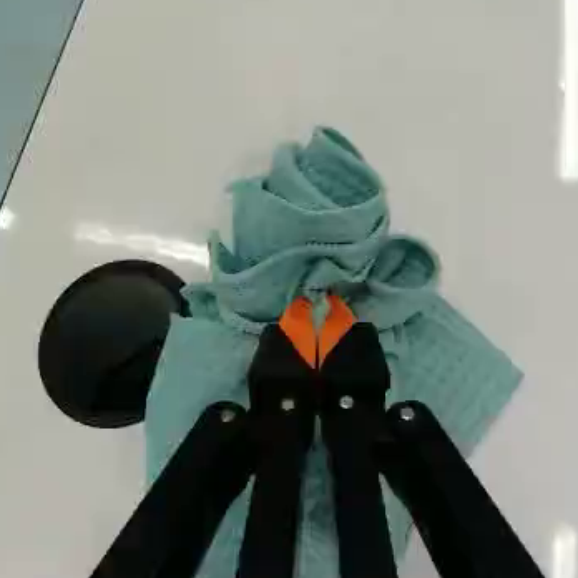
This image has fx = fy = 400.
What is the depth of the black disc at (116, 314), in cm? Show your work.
Physical span ≈ 8.9 cm
Endpoints: (73, 418), (140, 259)
Span in pixels = √((140 − 73)² + (418 − 259)²) = 173 px
Distance from the camera = focal length × physical span ÷ span in pixels = 400 × 8.9 ÷ 173 = 20.6 cm
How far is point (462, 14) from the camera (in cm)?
27.6
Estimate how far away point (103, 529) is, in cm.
19.1
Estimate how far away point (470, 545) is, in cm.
8.8
